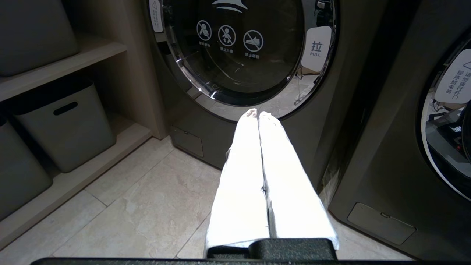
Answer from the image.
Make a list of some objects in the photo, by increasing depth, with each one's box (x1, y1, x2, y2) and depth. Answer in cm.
dark gray washing machine: [144, 0, 389, 186], 56.9 cm
dark gray washing machine: [329, 0, 471, 261], 60.3 cm
gray storage bin: [0, 0, 78, 76], 69.3 cm
gray storage bin: [5, 75, 116, 172], 84.6 cm

